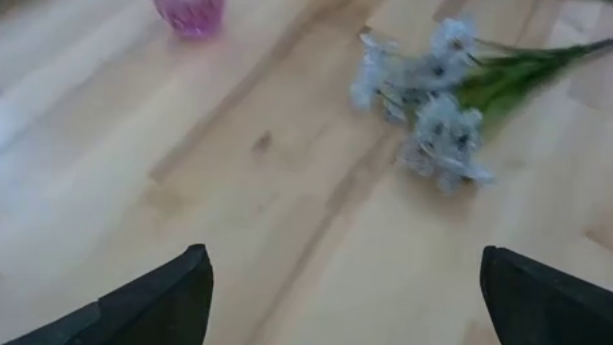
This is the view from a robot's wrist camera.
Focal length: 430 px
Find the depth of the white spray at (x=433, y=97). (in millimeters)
Approximately 310 mm

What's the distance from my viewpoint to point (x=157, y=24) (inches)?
Approximately 14.4 in

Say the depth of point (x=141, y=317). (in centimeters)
Approximately 7.0 cm

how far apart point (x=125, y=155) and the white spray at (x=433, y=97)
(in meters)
Approximately 0.218 m

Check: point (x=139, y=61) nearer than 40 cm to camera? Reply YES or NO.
YES

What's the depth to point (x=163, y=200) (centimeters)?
Approximately 27.4 cm

